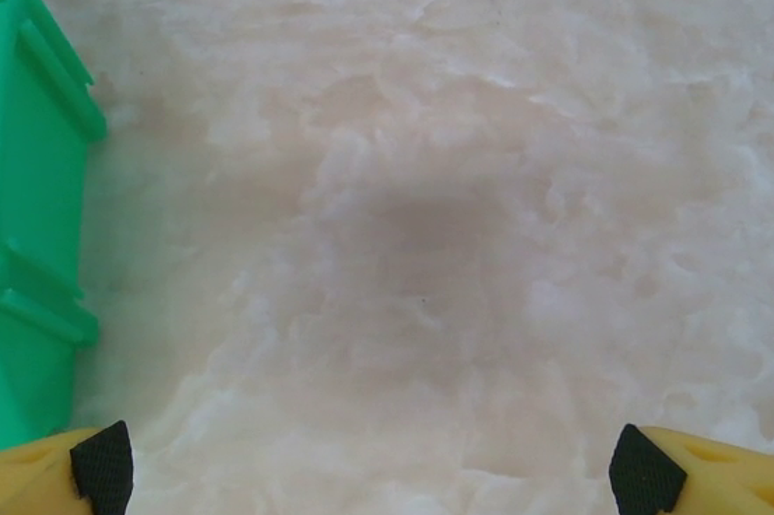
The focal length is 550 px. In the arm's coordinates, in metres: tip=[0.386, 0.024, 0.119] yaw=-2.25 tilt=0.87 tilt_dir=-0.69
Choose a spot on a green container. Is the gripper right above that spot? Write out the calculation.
Green container: at (10, 119)
Where the gripper would land: (365, 474)
Gap right in the image ≈ -0.108 m
Gap up in the image ≈ 0.099 m
Image right, in the arm's axes = (cos(yaw), sin(yaw)) = (cos(-2.25), sin(-2.25)) = (-0.628, -0.778)
Image up, in the arm's axes = (-sin(yaw), cos(yaw)) = (0.778, -0.628)
Move = gap right * image right + gap up * image up = -0.108 * (-0.628, -0.778) + 0.099 * (0.778, -0.628) = (0.145, 0.022) m
New position = tip + move = (0.386, 0.024) + (0.145, 0.022) = (0.531, 0.046) m
Length of the move = sqrt(0.145^2 + 0.022^2) = 0.147 m
Lined up (within 0.02 m)? 0.147 >= 0.02, so no
